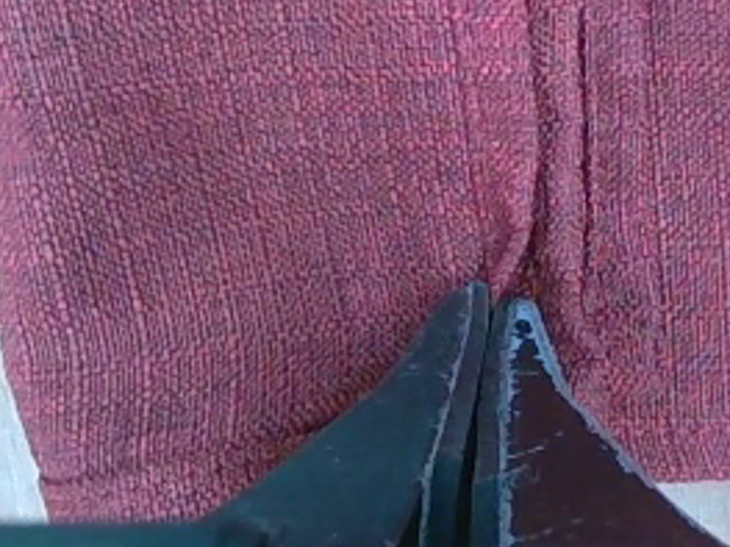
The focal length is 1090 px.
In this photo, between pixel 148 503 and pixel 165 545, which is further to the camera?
pixel 148 503

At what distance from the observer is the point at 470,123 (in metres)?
0.141

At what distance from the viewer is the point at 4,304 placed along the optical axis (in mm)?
148

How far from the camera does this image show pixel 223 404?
0.498 feet

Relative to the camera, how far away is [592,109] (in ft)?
0.457

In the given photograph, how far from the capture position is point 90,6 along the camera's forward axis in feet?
0.441

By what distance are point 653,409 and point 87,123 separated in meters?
0.084

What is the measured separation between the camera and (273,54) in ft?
0.458

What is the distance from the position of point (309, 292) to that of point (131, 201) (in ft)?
0.084

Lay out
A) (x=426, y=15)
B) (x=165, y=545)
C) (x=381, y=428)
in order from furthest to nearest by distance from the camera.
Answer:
1. (x=426, y=15)
2. (x=381, y=428)
3. (x=165, y=545)

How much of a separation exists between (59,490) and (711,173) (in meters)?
0.096

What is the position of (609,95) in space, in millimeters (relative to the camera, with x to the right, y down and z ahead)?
(32, -23, 139)

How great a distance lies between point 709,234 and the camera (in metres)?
0.143

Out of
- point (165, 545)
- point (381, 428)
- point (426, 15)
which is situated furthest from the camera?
point (426, 15)

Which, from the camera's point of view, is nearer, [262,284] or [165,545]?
[165,545]

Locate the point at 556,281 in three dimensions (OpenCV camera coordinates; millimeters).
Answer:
(26, 1, 146)

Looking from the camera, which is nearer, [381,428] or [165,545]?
[165,545]

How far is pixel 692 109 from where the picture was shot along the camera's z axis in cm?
13.9

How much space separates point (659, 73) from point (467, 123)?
0.026 m

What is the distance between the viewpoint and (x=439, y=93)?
140mm

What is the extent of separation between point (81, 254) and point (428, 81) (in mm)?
49

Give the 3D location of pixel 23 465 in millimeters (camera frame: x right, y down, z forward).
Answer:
(-48, 27, 169)

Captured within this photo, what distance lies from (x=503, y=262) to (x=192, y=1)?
5.2 centimetres
